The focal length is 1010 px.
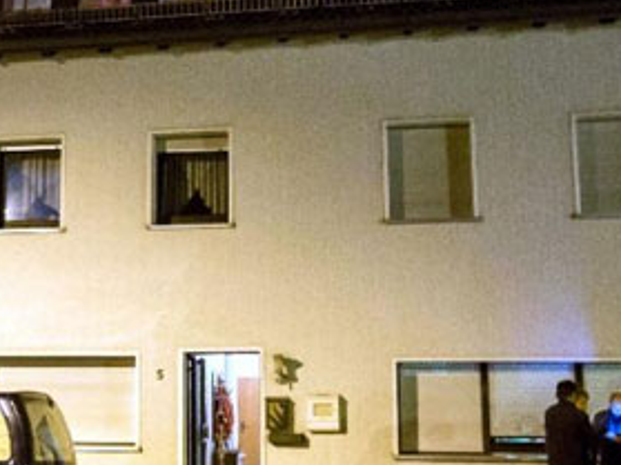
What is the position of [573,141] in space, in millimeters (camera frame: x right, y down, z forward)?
(3256, -1138, 12768)

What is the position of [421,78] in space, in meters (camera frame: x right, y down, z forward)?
(1.42, -1.98, 13.08)

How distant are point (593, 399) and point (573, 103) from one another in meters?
3.66

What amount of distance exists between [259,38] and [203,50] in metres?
0.78

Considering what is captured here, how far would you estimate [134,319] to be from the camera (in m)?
13.1

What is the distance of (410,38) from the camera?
1317cm

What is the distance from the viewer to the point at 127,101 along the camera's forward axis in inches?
532

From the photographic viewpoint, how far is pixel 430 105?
1303 centimetres

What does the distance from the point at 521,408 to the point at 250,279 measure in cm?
370

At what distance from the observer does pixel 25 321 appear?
1327 cm

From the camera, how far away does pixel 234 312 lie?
12883 mm

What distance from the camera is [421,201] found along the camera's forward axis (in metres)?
13.0

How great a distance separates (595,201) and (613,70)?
5.45 ft

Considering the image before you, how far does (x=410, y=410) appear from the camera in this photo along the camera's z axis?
12.6 meters

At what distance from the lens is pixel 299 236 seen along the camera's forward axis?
1293cm

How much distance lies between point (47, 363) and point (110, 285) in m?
1.39

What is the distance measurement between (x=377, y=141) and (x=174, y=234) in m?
2.90

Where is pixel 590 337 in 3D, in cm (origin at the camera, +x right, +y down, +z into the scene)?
(337, 126, 1241)
